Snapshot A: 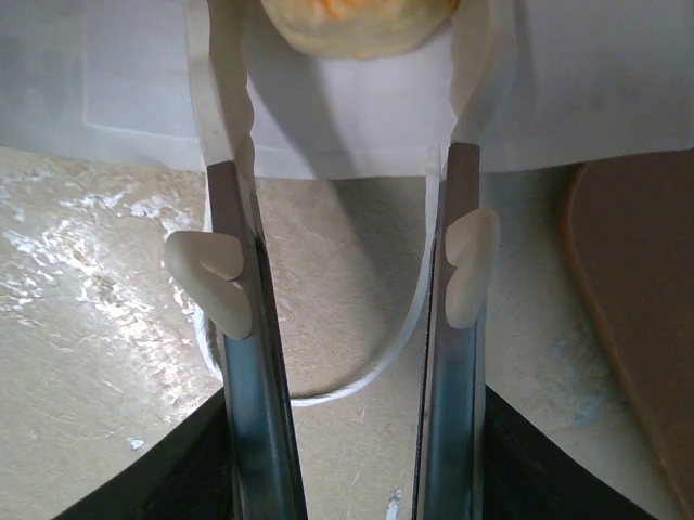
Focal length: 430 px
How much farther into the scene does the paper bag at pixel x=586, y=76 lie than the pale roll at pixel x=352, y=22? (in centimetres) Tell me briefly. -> by 3.5 cm
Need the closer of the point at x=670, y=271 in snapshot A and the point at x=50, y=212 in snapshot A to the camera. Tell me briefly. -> Should be the point at x=50, y=212 in snapshot A.
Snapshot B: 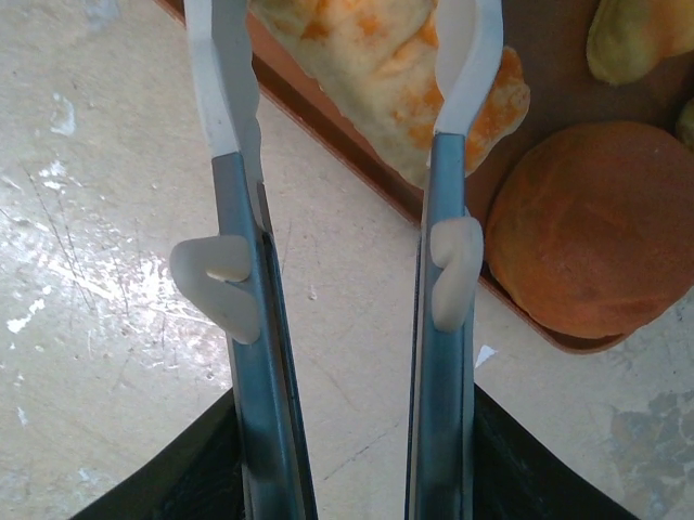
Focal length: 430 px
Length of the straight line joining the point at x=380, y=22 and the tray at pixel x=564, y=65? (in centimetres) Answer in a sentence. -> It comes to 10.5 cm.
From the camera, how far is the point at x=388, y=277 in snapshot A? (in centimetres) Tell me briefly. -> Estimated at 16.5 cm.
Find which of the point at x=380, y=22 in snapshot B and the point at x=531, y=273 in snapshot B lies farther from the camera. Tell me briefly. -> the point at x=531, y=273 in snapshot B
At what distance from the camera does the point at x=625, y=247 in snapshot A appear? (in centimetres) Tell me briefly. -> Roughly 17.3 cm.
